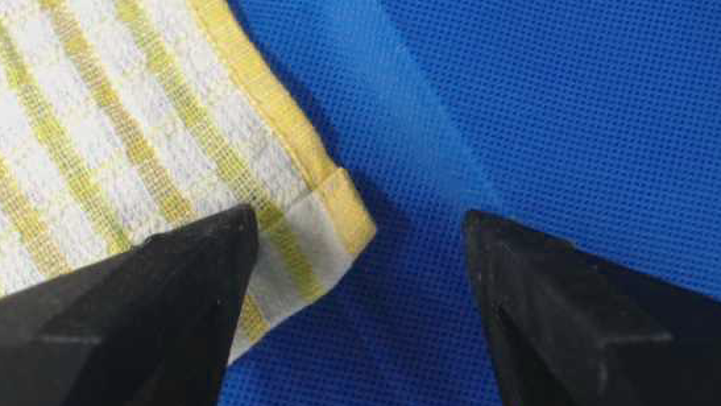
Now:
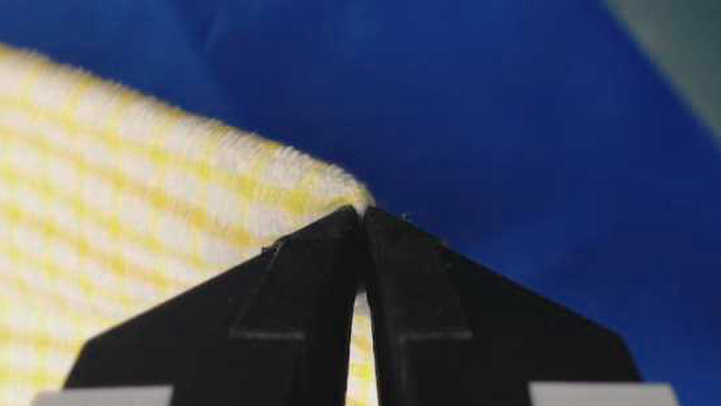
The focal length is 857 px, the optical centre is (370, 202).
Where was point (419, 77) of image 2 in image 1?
out of view
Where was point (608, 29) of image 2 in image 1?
out of view
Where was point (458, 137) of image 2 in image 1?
out of view
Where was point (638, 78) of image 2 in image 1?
out of view
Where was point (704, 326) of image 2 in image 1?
out of view
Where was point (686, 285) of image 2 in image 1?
out of view
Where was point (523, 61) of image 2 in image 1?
out of view
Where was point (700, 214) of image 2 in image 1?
out of view
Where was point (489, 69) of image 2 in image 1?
out of view
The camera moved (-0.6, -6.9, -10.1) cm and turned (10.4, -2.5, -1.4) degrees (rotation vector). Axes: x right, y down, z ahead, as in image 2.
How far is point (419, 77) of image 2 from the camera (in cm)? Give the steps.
In image 1: out of view, so can't triangulate
Depth ≈ 32.9 cm
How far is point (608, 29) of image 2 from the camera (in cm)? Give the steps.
In image 1: out of view, so can't triangulate
Depth ≈ 33.3 cm
